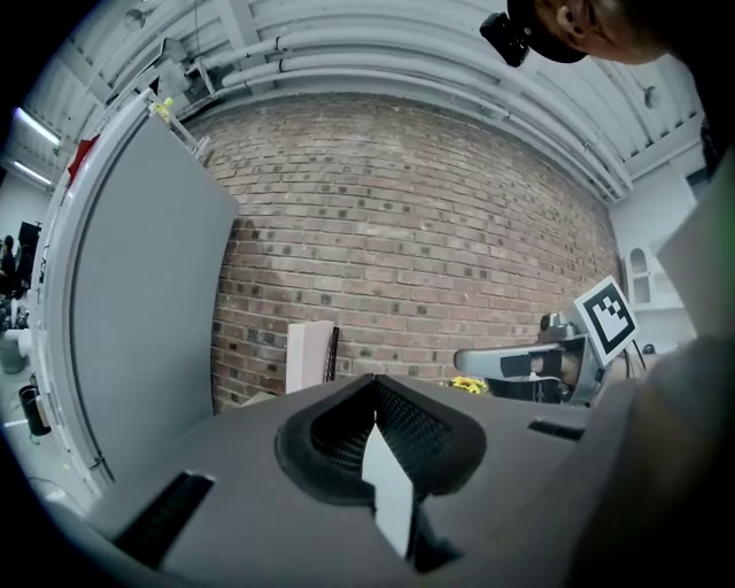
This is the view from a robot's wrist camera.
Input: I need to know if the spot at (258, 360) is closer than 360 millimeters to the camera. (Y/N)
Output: N
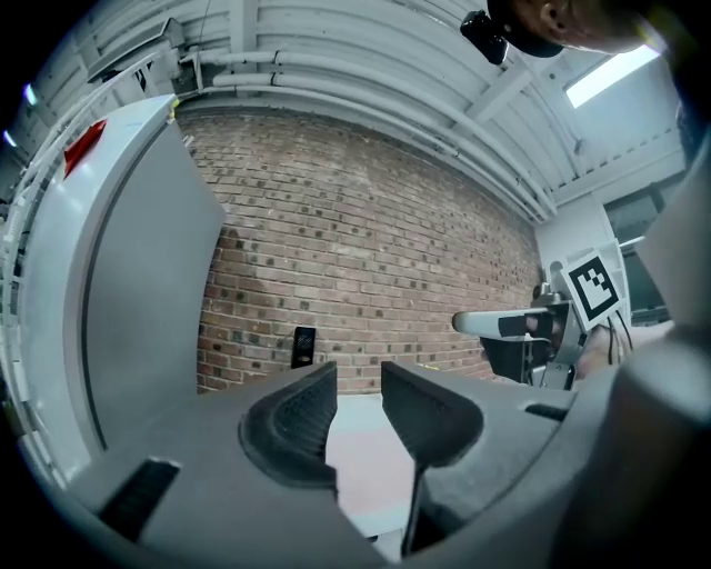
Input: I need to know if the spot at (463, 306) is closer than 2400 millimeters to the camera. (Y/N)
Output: Y
